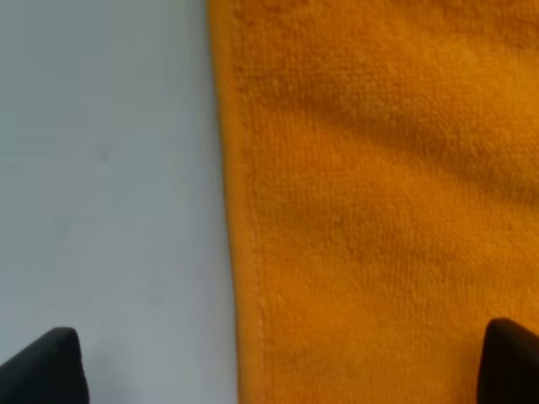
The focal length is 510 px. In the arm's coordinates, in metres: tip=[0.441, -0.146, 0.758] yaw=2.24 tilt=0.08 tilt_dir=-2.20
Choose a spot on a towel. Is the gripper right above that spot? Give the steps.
Towel: at (381, 118)
Where the gripper would land: (280, 309)
Offset right in the picture ≈ 0.022 m
Offset up in the picture ≈ 0.047 m
Picture right, in the arm's axes = (cos(yaw), sin(yaw)) = (cos(2.24), sin(2.24)) = (-0.620, 0.784)
Picture up, in the arm's axes = (-sin(yaw), cos(yaw)) = (-0.784, -0.620)
Move = offset right × picture right + offset up × picture up = 0.022 × (-0.620, 0.784) + 0.047 × (-0.784, -0.620) = (-0.050, -0.012) m
New position = tip + move = (0.441, -0.146) + (-0.050, -0.012) = (0.391, -0.158) m
Length of the move = √((-0.050)² + (-0.012)²) = 0.051 m
Lined up (within 0.02 m)? 0.051 ≥ 0.02, so no
